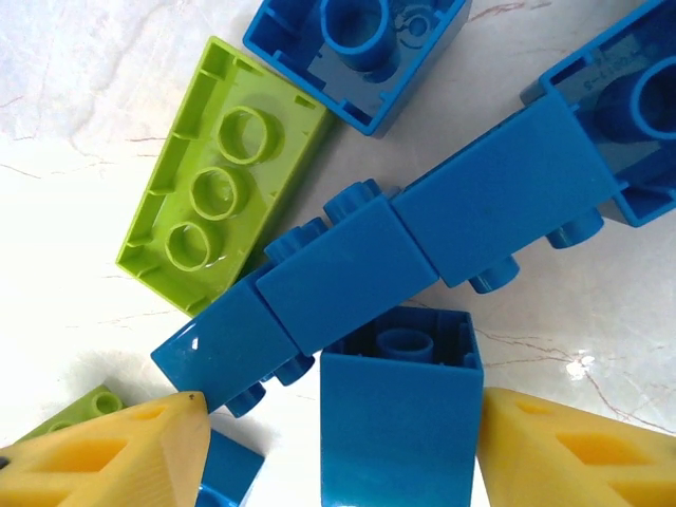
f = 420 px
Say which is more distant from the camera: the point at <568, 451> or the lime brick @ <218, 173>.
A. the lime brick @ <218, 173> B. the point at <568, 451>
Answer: A
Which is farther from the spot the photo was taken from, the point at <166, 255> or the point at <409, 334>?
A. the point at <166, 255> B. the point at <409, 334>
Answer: A
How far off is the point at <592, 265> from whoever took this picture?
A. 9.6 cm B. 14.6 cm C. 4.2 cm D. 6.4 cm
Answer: A
